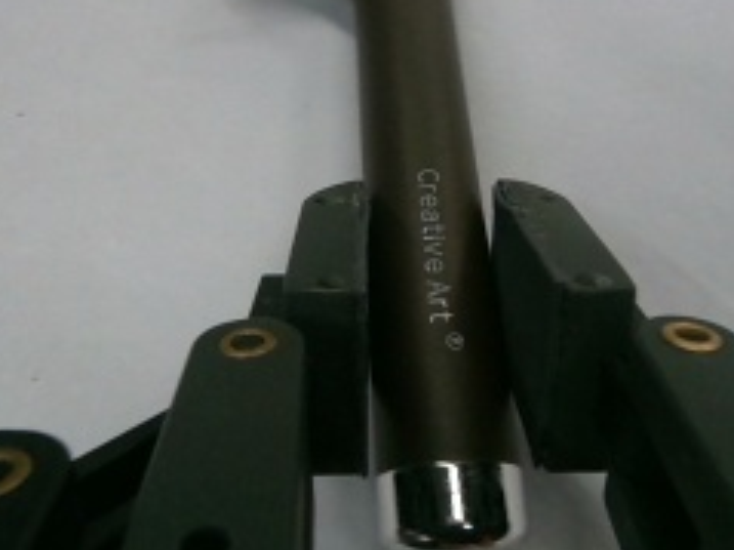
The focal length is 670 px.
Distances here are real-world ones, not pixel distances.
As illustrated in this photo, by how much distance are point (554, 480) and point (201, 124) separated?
9.2 cm

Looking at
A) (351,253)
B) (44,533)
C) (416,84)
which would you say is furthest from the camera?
(416,84)

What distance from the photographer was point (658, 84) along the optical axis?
0.400 ft

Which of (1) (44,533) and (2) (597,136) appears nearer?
(1) (44,533)

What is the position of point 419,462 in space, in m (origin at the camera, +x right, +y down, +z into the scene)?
(0.006, 0.022, 0.080)

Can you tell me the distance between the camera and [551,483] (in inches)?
3.45

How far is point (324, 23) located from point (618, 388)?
0.327ft

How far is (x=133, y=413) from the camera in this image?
4.30 inches

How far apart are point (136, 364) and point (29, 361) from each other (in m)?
0.020

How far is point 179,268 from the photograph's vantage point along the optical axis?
4.69 inches

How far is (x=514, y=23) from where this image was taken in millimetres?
133

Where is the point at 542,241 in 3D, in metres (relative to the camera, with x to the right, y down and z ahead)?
(0.021, -0.004, 0.081)

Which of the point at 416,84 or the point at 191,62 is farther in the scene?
the point at 191,62

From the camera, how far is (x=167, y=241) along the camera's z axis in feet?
0.401

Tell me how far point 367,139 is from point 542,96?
1.60 inches

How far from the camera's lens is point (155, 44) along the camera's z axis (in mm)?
143

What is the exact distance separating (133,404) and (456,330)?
0.056 metres

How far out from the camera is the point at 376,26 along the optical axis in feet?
0.379

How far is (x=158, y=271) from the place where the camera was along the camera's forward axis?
12.0 centimetres

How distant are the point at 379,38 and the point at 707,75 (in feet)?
0.203

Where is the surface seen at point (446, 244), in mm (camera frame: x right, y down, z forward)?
(11, -4, 93)

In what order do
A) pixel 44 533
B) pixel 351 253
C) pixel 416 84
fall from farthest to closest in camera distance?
1. pixel 416 84
2. pixel 351 253
3. pixel 44 533
